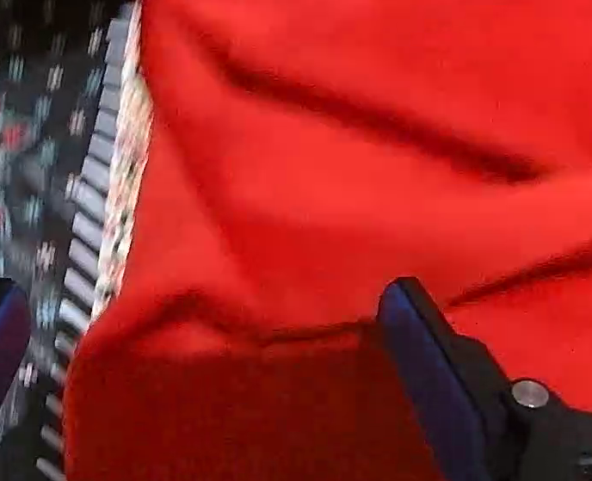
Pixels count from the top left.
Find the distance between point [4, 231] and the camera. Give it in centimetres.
15.5 centimetres, roughly.
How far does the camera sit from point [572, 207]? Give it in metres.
I'd estimate 0.148 metres.
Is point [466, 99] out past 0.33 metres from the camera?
No.
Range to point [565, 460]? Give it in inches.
The camera is 2.6 inches from point [565, 460].
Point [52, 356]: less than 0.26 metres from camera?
Yes.
